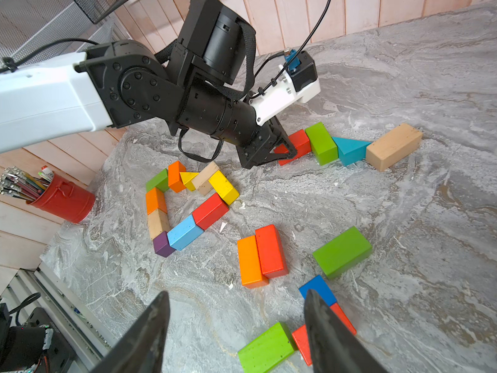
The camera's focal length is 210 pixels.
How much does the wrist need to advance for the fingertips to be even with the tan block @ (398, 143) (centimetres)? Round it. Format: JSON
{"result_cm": 21}
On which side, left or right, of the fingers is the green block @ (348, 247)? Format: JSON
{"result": "right"}
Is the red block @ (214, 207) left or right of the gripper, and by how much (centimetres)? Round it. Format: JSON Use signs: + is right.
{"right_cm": -5}
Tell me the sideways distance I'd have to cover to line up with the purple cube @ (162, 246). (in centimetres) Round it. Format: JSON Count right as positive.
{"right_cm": -14}
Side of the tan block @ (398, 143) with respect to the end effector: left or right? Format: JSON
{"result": "right"}
